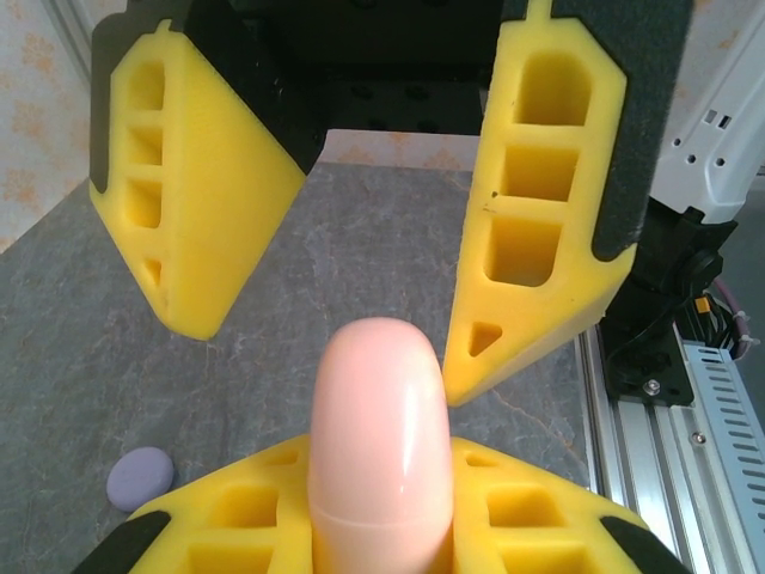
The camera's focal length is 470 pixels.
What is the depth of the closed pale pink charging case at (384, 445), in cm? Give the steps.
Physical size ≈ 1.9 cm
Edges: (310, 445), (451, 445)
Apparent size = 451 − 310 = 141 px
Distance = focal length × physical size / apparent size = 470 × 1.9 / 141 = 6.3 cm
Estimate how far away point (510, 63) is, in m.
0.070
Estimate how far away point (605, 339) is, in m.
0.450
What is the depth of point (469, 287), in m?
0.075
